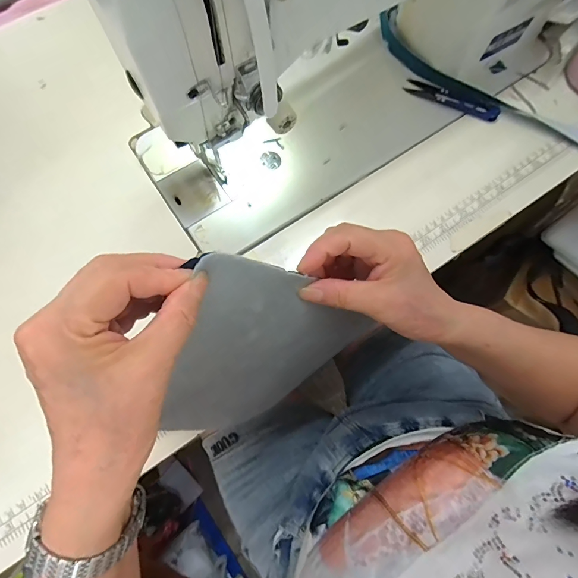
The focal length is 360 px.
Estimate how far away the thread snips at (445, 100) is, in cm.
40.6
